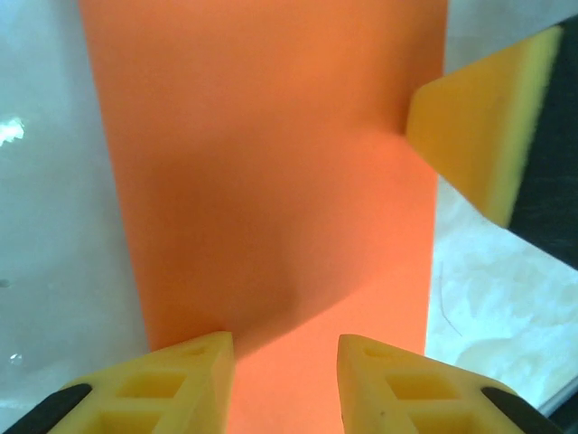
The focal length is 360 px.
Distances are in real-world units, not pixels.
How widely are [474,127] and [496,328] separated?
4.97 inches

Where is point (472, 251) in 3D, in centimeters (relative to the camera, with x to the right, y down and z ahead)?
(7.1, 1.2, 13.1)

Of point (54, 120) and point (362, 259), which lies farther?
point (362, 259)

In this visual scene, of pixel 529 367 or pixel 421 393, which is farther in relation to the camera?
pixel 529 367

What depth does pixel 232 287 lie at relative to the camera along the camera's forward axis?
9.1 cm

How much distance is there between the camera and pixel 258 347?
101 millimetres

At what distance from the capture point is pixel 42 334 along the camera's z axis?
7.6 centimetres

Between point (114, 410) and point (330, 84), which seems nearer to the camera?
point (114, 410)

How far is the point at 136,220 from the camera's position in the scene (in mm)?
76

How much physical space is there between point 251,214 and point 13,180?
0.159ft

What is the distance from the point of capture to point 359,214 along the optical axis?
10.3cm

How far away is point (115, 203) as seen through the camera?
0.074 m

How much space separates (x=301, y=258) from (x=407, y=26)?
6.7 cm

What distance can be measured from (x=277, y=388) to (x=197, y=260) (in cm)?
5.2

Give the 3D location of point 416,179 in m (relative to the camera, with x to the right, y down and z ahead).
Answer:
(0.041, -0.012, 0.108)

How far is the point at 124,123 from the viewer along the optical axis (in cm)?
7.0

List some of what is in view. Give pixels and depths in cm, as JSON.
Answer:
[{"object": "paper", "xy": [271, 181], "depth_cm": 8.8}]

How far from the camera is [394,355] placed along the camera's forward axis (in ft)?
0.251
